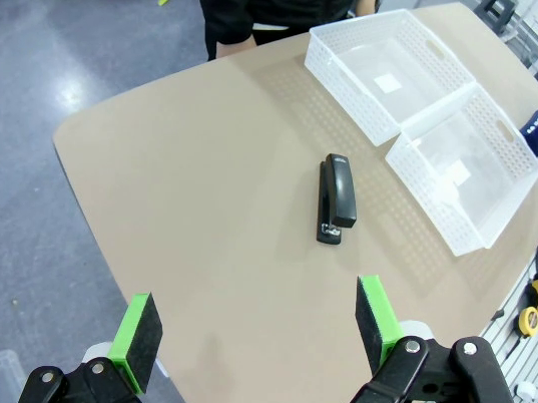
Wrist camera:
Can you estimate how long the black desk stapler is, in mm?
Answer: The longest side of the black desk stapler is approximately 117 mm.
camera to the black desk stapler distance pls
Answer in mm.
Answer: The black desk stapler lies at roughly 421 mm from the camera.
